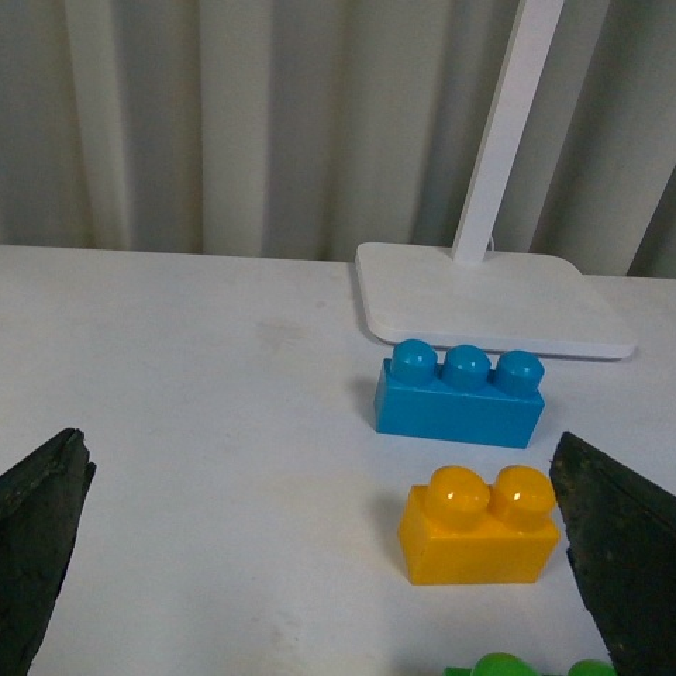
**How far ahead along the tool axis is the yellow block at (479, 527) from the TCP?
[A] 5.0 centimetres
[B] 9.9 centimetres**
[B] 9.9 centimetres

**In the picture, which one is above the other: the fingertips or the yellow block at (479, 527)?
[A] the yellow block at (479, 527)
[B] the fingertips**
[B] the fingertips

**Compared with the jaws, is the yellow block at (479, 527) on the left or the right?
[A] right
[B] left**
[A] right

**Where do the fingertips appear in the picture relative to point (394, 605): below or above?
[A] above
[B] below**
[A] above

